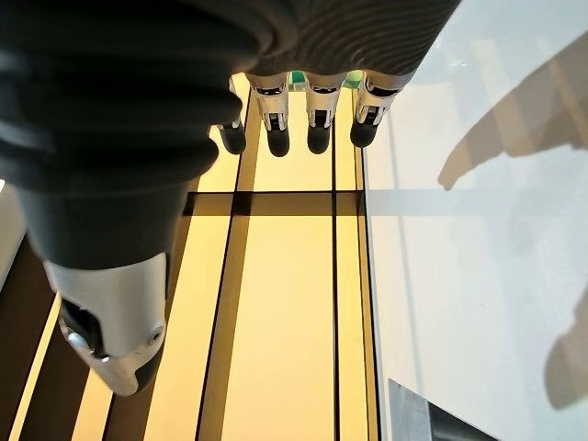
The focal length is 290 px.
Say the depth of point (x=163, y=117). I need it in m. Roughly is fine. Close to 0.06 m.
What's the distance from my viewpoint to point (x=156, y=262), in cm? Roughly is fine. 7 cm or so.
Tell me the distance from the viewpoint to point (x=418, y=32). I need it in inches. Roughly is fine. Maybe 3 in.
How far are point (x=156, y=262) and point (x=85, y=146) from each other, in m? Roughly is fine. Estimated: 0.03 m.
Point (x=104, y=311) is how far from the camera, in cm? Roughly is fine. About 7 cm.
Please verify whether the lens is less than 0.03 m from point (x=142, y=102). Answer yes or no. no
